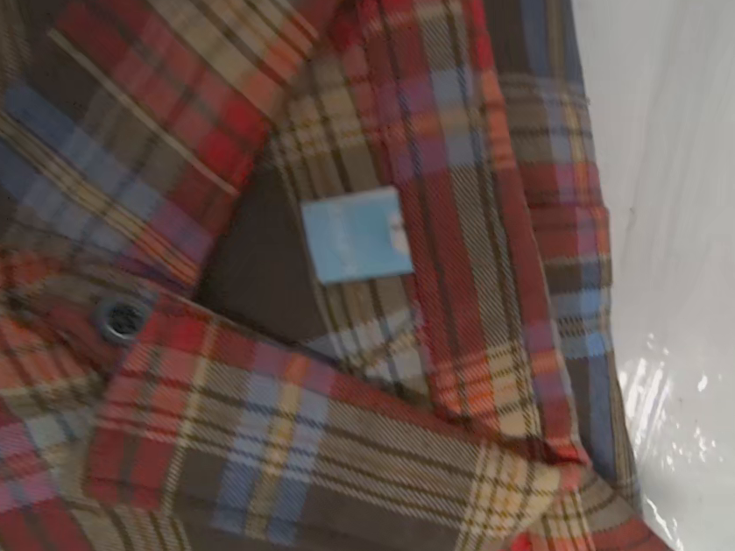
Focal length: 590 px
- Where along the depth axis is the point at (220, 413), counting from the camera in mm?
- Approximately 146 millimetres.
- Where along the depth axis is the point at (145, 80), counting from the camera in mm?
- Around 142 millimetres.
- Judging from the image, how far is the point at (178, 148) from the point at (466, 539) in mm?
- approx 117 millimetres
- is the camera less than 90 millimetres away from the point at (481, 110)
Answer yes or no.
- no
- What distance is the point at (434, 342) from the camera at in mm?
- The point at (434, 342) sits about 153 millimetres away.
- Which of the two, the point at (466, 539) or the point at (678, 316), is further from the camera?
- The point at (678, 316) is further.
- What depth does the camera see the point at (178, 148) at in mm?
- Its depth is about 144 millimetres.
